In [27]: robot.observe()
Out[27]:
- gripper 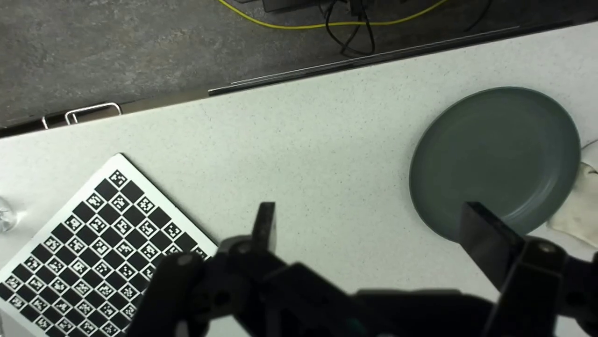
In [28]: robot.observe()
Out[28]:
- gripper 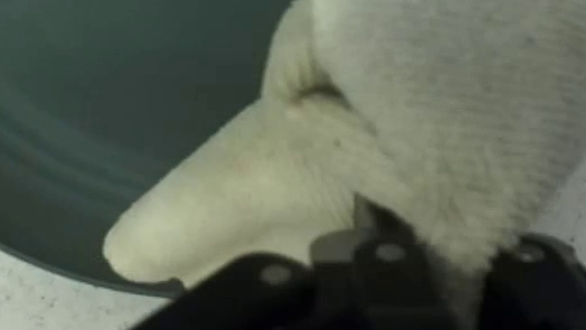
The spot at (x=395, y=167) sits 144 mm from the camera.
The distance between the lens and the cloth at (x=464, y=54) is 140 mm.
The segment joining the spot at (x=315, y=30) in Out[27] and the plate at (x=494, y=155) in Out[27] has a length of 1007 mm.
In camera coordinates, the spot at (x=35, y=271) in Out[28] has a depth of 313 mm.
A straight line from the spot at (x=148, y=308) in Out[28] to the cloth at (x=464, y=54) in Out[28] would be 223 mm long.
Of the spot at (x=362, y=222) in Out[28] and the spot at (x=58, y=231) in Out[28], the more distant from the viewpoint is the spot at (x=58, y=231) in Out[28].
